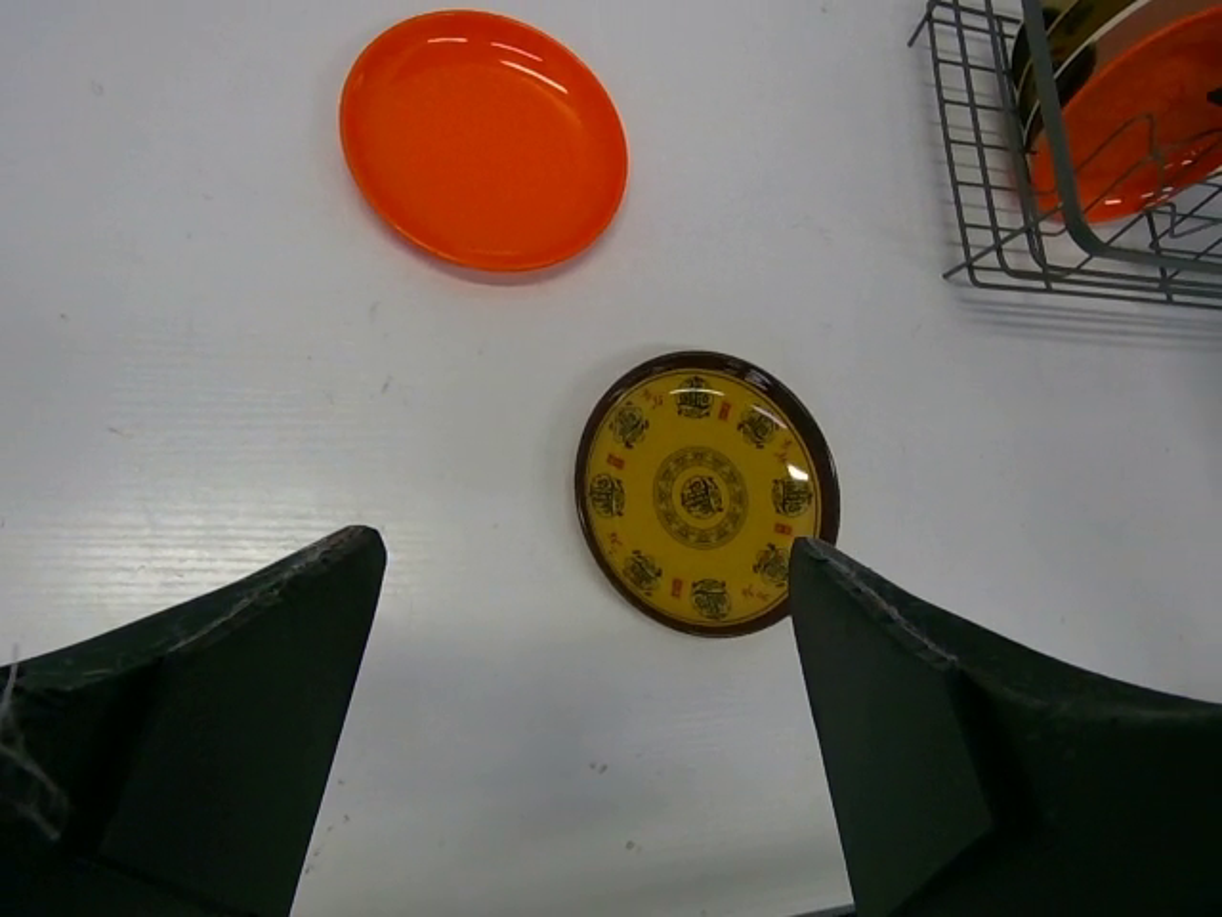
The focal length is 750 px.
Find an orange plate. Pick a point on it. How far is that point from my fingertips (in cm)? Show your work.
Where the fingertips would meet: at (580, 549), depth ≈ 14.9 cm
Orange plate: at (485, 148), depth ≈ 40.1 cm
Forward = object depth - fingertip depth = 40.1 - 14.9 = 25.2 cm
Right of the fingertips ≈ -6.1 cm
Down from the fingertips ≈ -18.7 cm
Distance = √(forward² + right² + down²) = √(25.2² + (-6.1)² + (-18.7)²) = 32.0 cm
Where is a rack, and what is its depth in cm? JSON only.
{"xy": [974, 65], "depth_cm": 52.8}
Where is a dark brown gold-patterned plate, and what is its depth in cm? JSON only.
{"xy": [707, 469], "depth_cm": 40.6}
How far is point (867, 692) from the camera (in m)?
0.10
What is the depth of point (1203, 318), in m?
0.56
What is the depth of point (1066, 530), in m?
0.48
